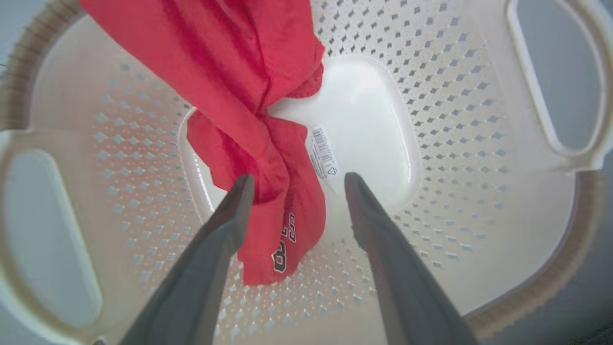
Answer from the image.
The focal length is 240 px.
The camera depth at the basket at pixel [430, 120] is 24 centimeters.
Between the spot at pixel [453, 174] and the spot at pixel [522, 24], the greater distance from the camera belongs to the spot at pixel [453, 174].
Of the spot at pixel [186, 146] and the spot at pixel [97, 258], the more distant from the viewpoint is the spot at pixel [186, 146].
From where the picture was taken, the spot at pixel [555, 137] is about 14 centimeters away.
The spot at pixel [75, 180] lies at roughly 14 centimeters from the camera.
Measured point to point, the basket at pixel [430, 120] and the spot at pixel [492, 195] are 10 centimeters apart.
